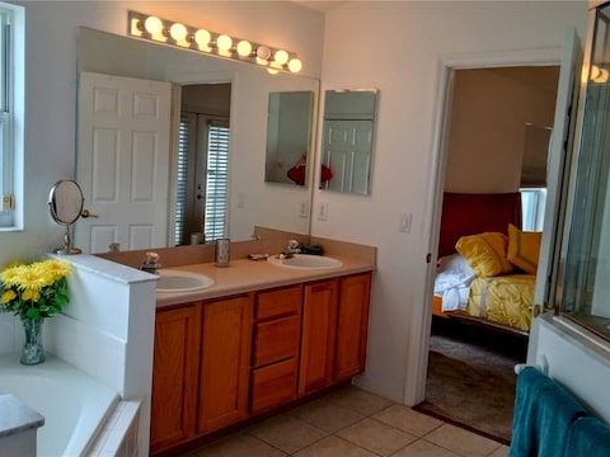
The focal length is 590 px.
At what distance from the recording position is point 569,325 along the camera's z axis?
1.94 metres

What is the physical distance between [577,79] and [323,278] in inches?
65.3

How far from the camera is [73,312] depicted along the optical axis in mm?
2445

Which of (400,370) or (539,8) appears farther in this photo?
(400,370)

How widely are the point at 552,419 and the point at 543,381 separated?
17cm

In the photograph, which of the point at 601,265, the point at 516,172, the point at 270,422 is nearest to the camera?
the point at 601,265

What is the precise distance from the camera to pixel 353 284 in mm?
3514

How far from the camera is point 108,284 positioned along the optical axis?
7.40 ft

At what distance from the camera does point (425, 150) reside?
3372mm

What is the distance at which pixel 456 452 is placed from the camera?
3.02 metres

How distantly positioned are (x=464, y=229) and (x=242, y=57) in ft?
9.33

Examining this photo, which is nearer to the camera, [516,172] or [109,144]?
[109,144]

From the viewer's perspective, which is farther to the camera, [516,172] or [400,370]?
[516,172]

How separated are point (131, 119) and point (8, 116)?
0.55 m

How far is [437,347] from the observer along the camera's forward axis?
4.68 m

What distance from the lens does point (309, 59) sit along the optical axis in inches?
146

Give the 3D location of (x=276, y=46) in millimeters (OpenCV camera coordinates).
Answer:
(-168, -1070, 3485)

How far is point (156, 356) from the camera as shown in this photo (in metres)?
2.51

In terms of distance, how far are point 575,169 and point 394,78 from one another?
60.4 inches

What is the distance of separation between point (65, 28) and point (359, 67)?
176 cm

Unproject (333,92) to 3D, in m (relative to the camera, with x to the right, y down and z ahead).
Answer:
(0.18, -0.86, 3.75)

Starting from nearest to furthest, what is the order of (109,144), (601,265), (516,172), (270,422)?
(601,265) < (109,144) < (270,422) < (516,172)

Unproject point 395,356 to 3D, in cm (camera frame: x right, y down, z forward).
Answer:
(55, 77, 360)
